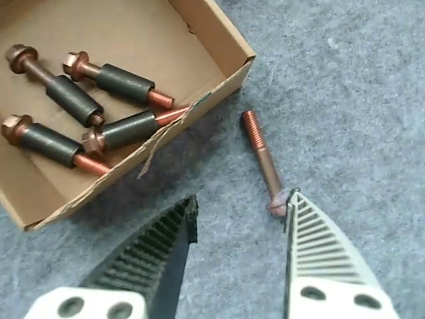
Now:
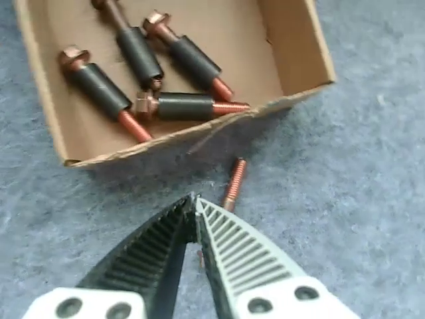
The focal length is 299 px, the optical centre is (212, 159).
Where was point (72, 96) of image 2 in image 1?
[31, 157]
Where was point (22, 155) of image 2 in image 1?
[10, 224]
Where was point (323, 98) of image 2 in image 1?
[268, 66]
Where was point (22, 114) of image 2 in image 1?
out of view
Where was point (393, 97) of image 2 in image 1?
[344, 35]
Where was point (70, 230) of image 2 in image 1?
[71, 276]
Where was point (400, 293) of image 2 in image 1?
[416, 237]
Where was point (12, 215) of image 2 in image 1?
[19, 278]
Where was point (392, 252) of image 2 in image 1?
[394, 197]
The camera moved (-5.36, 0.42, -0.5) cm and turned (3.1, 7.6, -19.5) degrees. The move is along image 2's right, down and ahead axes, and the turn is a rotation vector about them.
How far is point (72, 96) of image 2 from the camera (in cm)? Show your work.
Same point in image 1: (31, 157)
Lens distortion: small
Corrected for the turn = (31, 157) rotated by (-3.1, -7.6, 19.5) degrees = (-17, 101)
Parallax in x = -17 - 72 = -89 px
Pixels from centre = -17 - 212 = -229 px
Depth = (focal length · move right - pixels from centre · move ahead) / parallax = (299 · (-5.36) - (-229) · (-0.5)) / (-89) = (-1602.64 - 114.5) / (-89) = -1717.14 / (-89) = 19.3 cm
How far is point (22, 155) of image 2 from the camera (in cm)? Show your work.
Same point in image 1: (10, 224)
Lens distortion: small
Corrected for the turn = (10, 224) rotated by (-3.1, -7.6, 19.5) degrees = (-70, 162)
Parallax in x = -70 - 22 = -92 px
Pixels from centre = -70 - 212 = -282 px
Depth = (focal length · move right - pixels from centre · move ahead) / parallax = (299 · (-5.36) - (-282) · (-0.5)) / (-92) = (-1602.64 - 141) / (-92) = -1743.64 / (-92) = 19.0 cm
